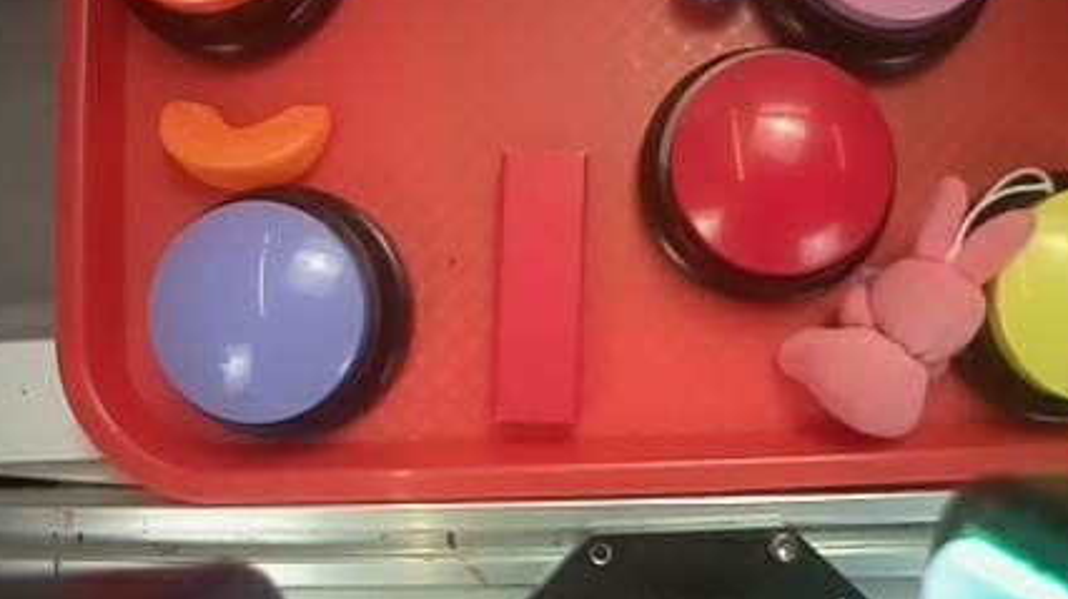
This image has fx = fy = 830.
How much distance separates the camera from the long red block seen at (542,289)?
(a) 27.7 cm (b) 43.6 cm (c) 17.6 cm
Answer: (a)
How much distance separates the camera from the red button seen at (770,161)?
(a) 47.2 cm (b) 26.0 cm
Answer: (b)
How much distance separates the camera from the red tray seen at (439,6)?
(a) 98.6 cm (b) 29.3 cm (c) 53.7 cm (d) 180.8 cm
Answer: (b)
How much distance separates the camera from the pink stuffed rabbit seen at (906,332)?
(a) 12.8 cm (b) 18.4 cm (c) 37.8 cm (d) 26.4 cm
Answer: (d)
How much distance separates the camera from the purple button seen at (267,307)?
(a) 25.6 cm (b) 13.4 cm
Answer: (a)
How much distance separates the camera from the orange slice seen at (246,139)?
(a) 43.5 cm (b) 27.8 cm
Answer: (b)
